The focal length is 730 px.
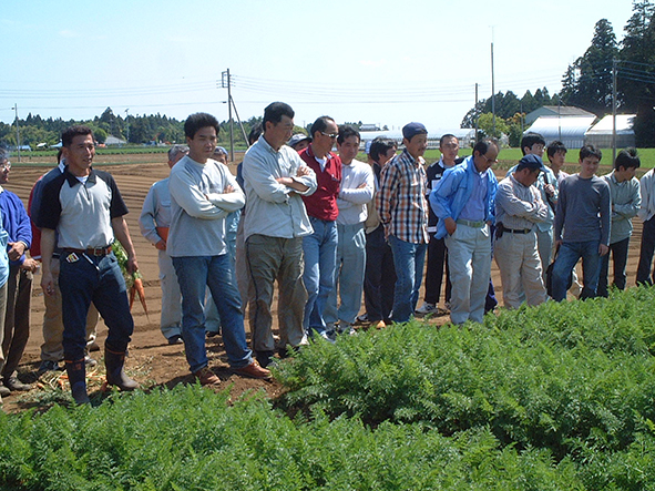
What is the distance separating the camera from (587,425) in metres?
4.88

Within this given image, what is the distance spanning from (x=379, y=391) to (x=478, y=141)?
3583mm

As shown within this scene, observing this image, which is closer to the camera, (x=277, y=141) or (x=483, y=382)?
(x=483, y=382)

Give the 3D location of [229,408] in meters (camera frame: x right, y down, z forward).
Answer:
(-0.62, 1.04, 4.65)

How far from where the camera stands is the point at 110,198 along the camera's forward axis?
5.99m

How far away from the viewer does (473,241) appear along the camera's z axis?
810 centimetres

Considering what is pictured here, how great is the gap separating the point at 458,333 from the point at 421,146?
2.80m

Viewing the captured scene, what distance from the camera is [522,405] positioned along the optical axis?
491 cm

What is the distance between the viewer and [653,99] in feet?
244

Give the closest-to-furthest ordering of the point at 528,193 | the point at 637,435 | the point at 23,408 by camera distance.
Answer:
the point at 637,435, the point at 23,408, the point at 528,193

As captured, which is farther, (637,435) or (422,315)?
(422,315)

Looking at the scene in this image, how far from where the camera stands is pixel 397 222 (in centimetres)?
800

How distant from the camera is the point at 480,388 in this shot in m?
5.15

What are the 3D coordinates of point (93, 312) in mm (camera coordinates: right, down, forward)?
(-2233, 636, 7019)

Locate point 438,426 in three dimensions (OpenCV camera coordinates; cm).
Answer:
(77, 126, 506)

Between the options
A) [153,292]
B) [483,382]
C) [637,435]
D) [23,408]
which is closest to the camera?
[637,435]

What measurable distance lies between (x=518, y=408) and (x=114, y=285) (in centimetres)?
322

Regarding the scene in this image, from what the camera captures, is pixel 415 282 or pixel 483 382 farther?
pixel 415 282

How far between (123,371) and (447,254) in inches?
177

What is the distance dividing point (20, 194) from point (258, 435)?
2579 centimetres

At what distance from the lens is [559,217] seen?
30.1 feet

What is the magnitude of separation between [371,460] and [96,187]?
3.23 metres

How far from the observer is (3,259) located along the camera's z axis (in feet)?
17.8
